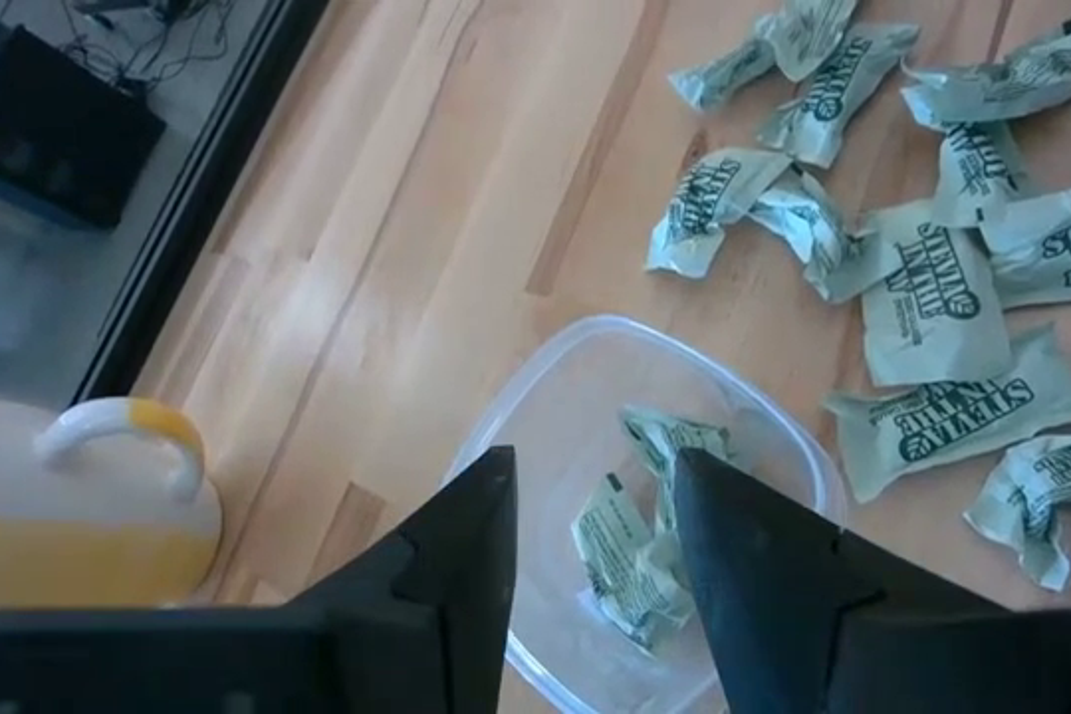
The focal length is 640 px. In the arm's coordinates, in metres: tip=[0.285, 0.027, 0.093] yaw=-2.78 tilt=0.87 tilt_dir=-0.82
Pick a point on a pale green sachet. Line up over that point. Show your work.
Pale green sachet: at (945, 423)
Spot straight below the gripper: (706, 553)
Error right in the picture ≈ 0.067 m
Error up in the picture ≈ 0.027 m
Picture right, in the arm's axes = (cos(yaw), sin(yaw)) = (cos(-2.78), sin(-2.78)) = (-0.935, -0.354)
Picture up, in the arm's axes = (-sin(yaw), cos(yaw)) = (0.354, -0.935)
Move = error right * picture right + error up * picture up = 0.067 * (-0.935, -0.354) + 0.027 * (0.354, -0.935) = (-0.053, -0.049) m
Goal = tip + move = (0.285, 0.027) + (-0.053, -0.049) = (0.232, -0.022) m
Length of the move = sqrt((-0.053)^2 + (-0.049)^2) = 0.072 m
Lined up already (within 0.02 m)? 0.072 >= 0.02, so no
